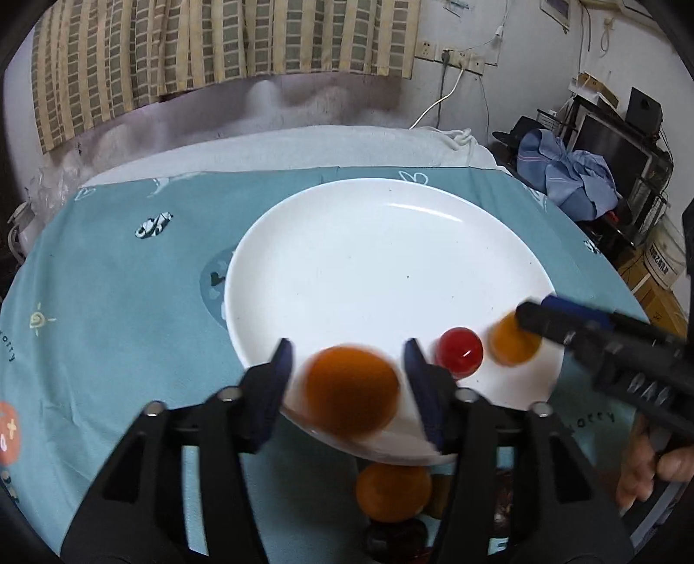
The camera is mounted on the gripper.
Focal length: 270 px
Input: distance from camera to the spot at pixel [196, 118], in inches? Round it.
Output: Around 28 in
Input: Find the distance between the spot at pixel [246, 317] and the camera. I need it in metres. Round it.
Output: Around 0.15 m
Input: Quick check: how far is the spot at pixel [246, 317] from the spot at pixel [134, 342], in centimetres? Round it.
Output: Around 10 cm
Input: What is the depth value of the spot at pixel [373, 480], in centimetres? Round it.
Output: Around 9 cm
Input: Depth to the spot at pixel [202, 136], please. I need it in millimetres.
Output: Around 766 mm
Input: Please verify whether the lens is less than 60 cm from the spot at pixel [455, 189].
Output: Yes
